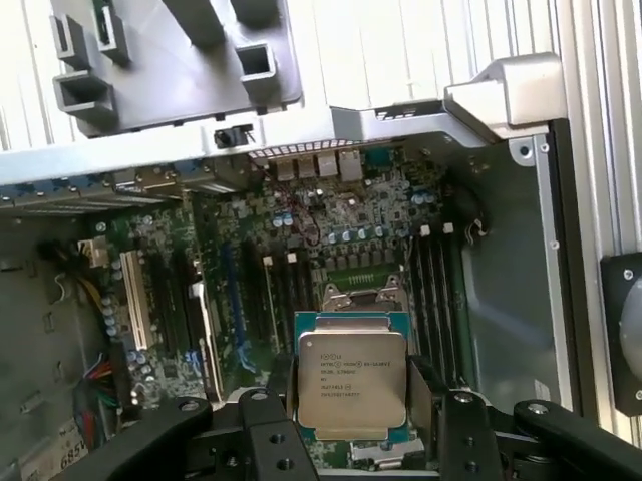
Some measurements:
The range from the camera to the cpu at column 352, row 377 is 15 centimetres.
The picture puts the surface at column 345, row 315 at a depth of 16 centimetres.
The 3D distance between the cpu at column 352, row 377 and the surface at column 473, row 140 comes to 14 centimetres.
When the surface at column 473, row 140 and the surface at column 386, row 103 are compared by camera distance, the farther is the surface at column 386, row 103.
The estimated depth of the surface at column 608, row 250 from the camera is 38 centimetres.
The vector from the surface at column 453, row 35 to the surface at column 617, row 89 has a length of 16 centimetres.
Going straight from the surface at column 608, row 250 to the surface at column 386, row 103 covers 25 centimetres.
